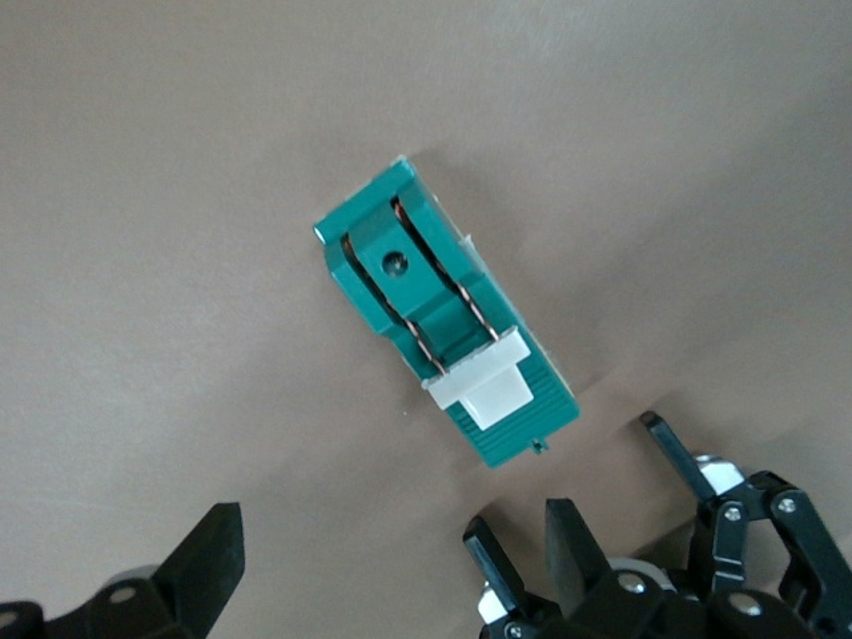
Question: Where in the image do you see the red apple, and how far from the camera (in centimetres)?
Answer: There isn't a red apple in this view.

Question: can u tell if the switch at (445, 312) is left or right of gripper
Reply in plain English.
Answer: To reach the switch at (445, 312), the hand has to go right.

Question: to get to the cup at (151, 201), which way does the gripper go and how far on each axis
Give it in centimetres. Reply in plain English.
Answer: This photo doesn't show any cup.

